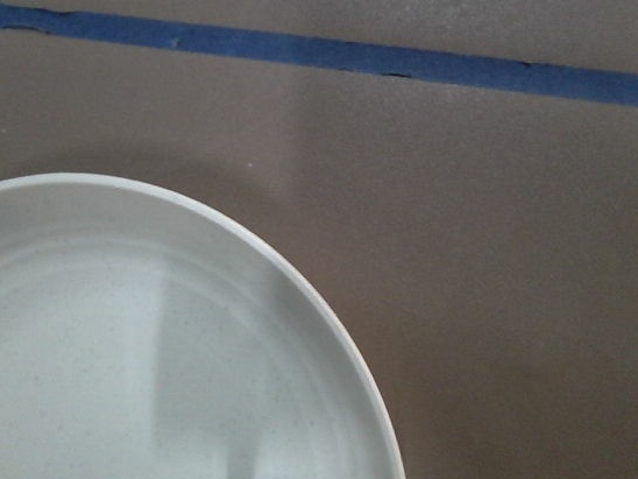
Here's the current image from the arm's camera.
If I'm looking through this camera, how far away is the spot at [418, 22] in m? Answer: 0.174
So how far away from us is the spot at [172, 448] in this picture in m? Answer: 0.173
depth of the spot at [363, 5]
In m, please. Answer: 0.177
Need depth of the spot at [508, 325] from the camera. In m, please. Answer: 0.168
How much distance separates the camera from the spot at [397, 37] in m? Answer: 0.175
